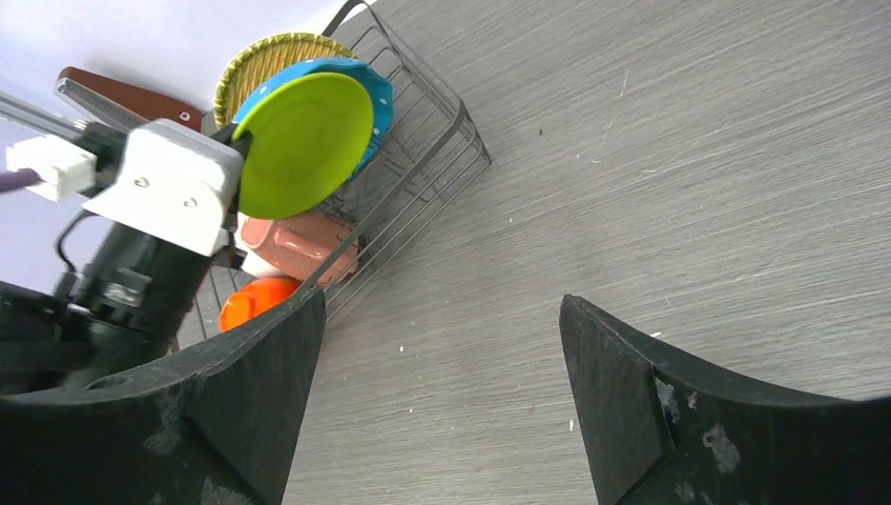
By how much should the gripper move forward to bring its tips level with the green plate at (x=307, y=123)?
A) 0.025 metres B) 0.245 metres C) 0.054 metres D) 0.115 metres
B
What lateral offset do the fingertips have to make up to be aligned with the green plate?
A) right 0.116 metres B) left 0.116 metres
B
